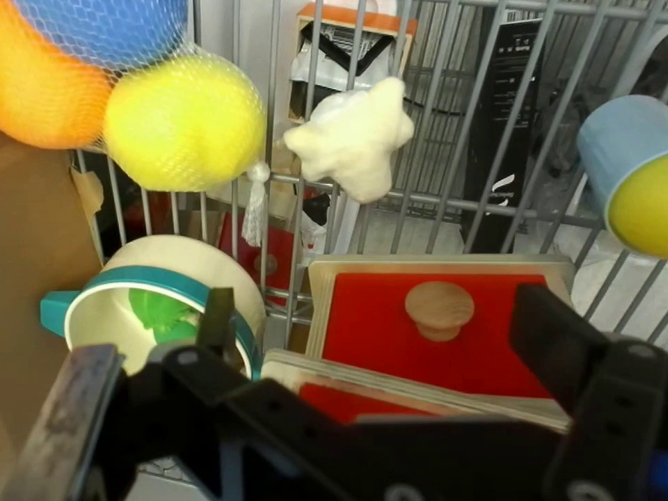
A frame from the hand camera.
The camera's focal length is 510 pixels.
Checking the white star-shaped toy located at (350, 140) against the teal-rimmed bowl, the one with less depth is the white star-shaped toy.
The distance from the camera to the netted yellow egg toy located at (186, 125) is 23.3 cm.
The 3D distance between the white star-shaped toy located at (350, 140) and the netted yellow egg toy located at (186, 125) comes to 7.6 cm.
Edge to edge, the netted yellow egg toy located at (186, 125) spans 7.9 cm.
